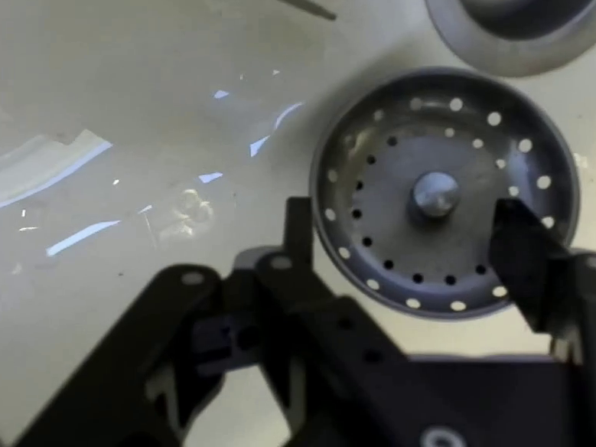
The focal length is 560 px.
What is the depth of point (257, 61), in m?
0.174
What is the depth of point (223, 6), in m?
0.162
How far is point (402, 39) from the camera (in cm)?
19.1
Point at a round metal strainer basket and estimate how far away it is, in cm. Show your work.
Pixel: (443, 145)
Edges: (353, 282), (530, 101)
Apparent size = sqrt((530 - 353)^2 + (282 - 101)^2) = 253 px
Real size: about 8.4 cm
Depth = focal length * real size / apparent size = 560 * 8.4 / 253 = 18.6 cm
